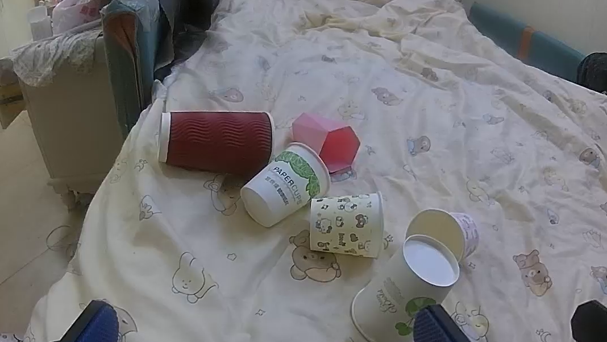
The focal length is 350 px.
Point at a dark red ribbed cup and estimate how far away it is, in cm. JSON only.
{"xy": [215, 139], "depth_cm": 38.5}
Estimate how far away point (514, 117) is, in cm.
64.9
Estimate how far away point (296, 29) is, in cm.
112.7
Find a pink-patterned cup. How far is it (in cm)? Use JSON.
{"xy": [450, 233], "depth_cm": 31.2}
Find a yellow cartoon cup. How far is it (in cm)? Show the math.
Position in the image: (345, 225)
Opposite edges: (309, 226), (383, 225)
Span in the image = √((383 − 309)² + (226 − 225)²) = 74 px
Real span ≈ 7.1 cm
Depth = focal length × real span ÷ span in the image = 350 × 7.1 ÷ 74 = 33.6 cm
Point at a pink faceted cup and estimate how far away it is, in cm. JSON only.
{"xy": [328, 142], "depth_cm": 44.8}
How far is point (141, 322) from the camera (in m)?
0.249
